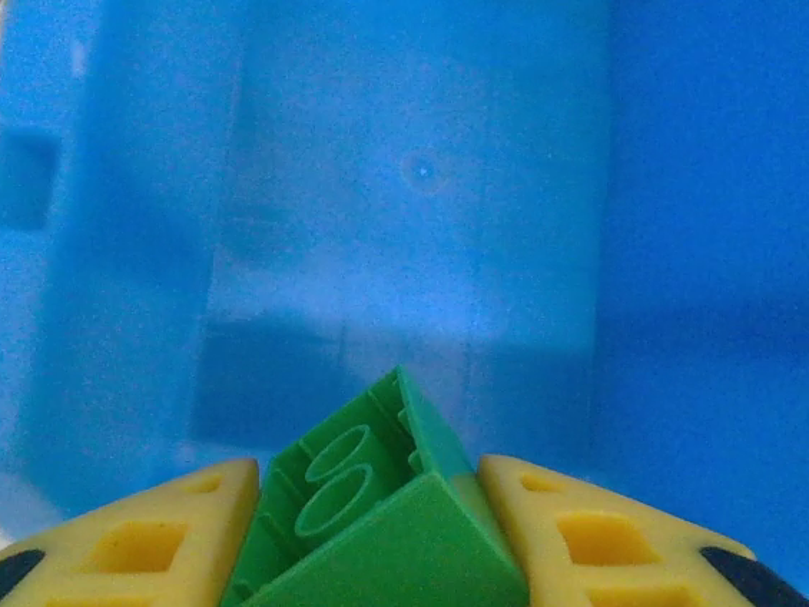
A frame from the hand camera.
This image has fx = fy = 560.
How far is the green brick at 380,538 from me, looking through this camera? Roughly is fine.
0.06 meters
